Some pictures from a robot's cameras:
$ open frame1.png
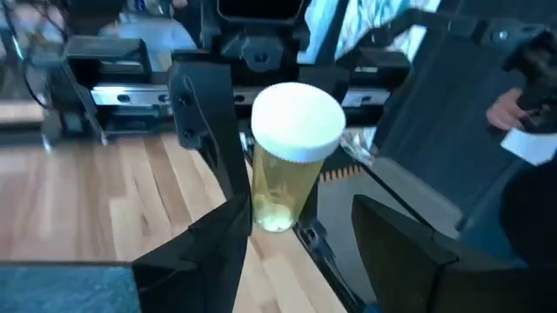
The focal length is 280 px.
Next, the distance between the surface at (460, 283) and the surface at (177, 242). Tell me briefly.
Estimated: 2.4 inches.

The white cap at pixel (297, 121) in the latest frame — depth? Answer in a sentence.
It's about 3.1 inches away.

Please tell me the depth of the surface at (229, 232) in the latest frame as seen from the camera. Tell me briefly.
Around 2.9 inches.

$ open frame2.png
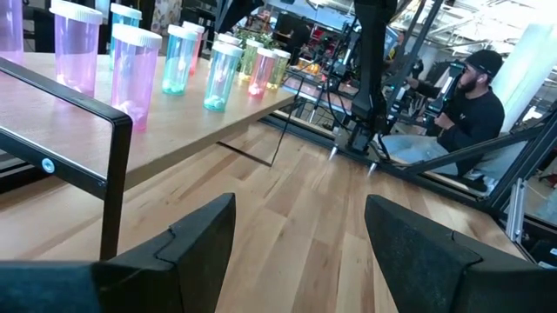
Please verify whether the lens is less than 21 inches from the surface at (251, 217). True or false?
True

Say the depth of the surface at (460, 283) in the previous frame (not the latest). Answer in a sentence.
It's about 2.1 inches away.

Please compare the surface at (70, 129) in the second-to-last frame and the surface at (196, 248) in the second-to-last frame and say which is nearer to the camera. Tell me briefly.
Going with the surface at (196, 248) in the second-to-last frame.

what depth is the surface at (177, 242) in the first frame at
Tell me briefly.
2.6 inches.

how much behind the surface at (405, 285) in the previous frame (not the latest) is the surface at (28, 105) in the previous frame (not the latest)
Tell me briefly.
24.4 inches, approximately.

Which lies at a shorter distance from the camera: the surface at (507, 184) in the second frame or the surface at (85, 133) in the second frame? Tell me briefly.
the surface at (85, 133) in the second frame

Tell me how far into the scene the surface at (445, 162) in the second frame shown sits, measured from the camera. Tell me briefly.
26.8 inches.

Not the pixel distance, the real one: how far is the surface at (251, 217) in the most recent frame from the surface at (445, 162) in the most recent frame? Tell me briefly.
approx 21.1 inches

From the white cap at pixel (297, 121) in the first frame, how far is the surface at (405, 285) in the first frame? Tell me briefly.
Approximately 2.0 inches.

